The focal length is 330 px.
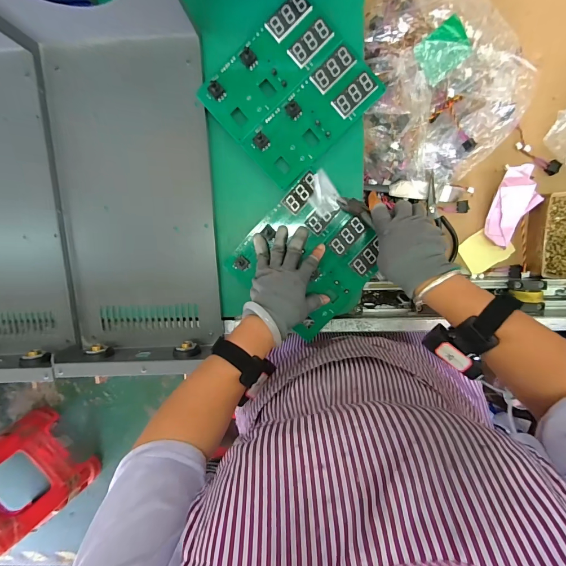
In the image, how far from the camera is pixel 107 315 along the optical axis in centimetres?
53.0

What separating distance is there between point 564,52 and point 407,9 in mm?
257

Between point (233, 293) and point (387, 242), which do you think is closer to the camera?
point (387, 242)

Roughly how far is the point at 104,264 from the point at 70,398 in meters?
1.079

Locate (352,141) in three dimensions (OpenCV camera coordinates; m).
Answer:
(0.098, -0.198, 0.455)

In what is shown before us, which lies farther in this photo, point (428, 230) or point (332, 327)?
point (332, 327)

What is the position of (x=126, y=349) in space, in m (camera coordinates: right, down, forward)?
(-0.241, 0.104, 0.519)

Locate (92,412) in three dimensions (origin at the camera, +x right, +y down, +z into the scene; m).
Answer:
(-0.764, 0.524, 1.352)

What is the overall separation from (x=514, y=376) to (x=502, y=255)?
311 millimetres

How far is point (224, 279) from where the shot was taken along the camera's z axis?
0.499 metres

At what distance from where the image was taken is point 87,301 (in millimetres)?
534

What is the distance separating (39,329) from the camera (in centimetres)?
53.6

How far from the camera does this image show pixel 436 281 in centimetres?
35.3

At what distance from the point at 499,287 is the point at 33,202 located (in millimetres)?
858

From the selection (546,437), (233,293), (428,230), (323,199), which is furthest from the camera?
(233,293)

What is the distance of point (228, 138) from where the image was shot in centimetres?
46.1

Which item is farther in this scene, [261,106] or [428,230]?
[261,106]

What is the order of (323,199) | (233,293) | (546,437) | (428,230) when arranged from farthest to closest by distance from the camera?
(233,293) > (323,199) > (428,230) > (546,437)

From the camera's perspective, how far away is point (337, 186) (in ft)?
1.554

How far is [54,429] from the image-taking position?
1317 mm

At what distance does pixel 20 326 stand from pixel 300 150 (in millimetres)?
513

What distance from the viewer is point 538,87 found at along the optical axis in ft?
1.651

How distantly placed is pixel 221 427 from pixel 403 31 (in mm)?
588
